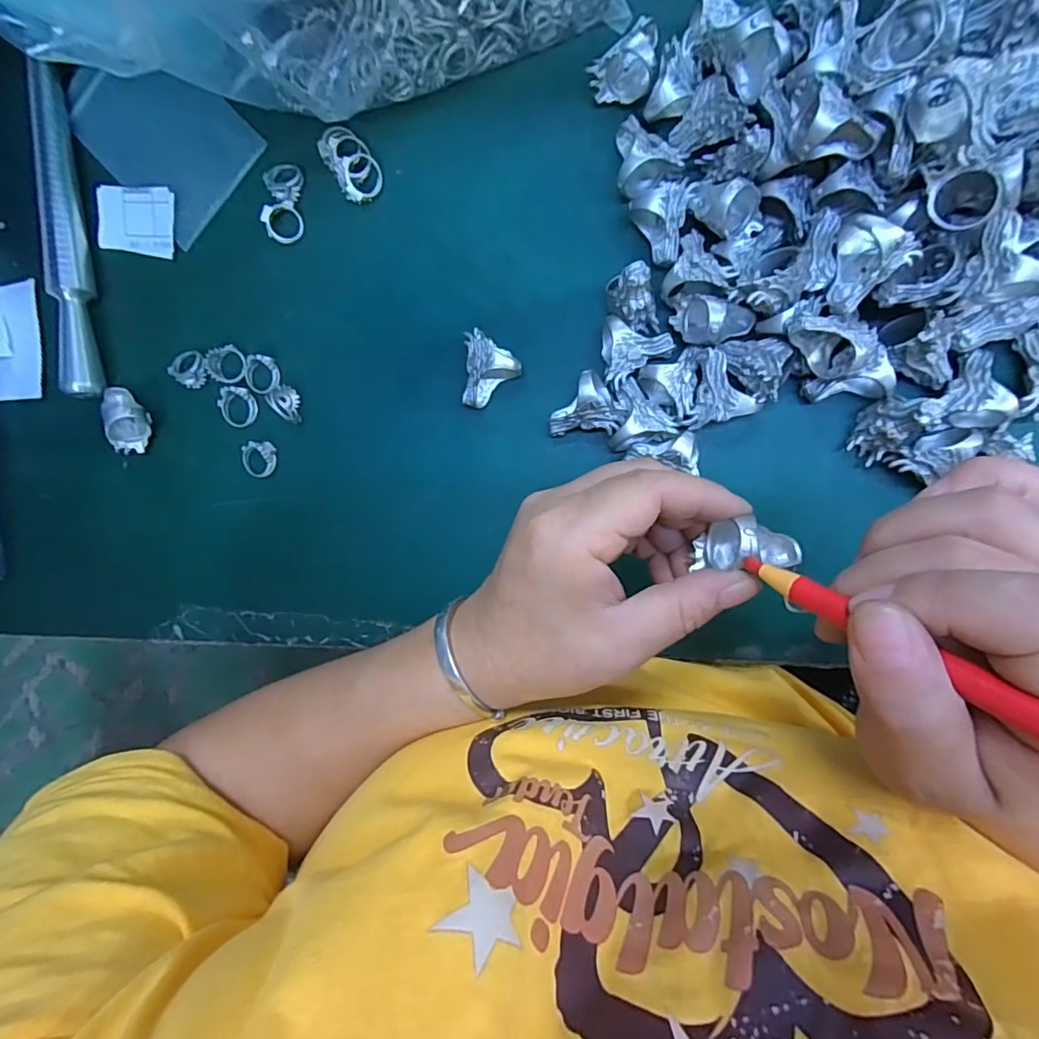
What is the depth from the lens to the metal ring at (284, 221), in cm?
29.8
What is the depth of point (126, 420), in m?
0.307
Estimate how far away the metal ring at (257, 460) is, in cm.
31.5
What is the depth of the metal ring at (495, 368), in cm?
28.4
